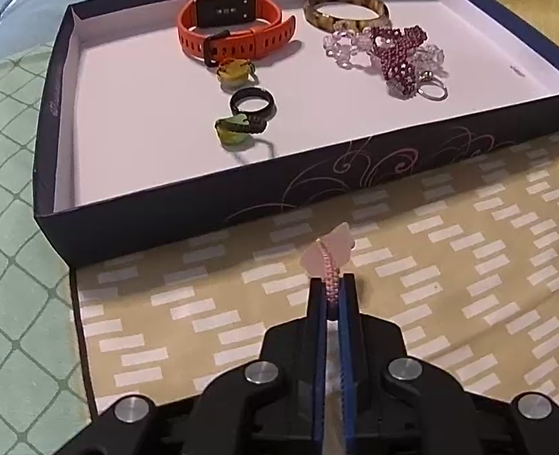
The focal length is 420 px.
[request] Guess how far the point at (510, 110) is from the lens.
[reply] Looks like 169 millimetres.
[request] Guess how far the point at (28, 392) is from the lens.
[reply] Looks like 120 millimetres.
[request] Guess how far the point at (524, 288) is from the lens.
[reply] Looks like 147 millimetres.
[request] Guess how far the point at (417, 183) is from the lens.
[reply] Looks like 180 millimetres.
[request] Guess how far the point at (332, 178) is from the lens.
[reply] Looks like 162 millimetres.
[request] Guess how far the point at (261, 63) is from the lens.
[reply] Looks like 231 millimetres.
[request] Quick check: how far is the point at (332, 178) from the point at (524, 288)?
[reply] I'd say 90 millimetres.
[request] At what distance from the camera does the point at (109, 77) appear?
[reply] Roughly 224 millimetres.
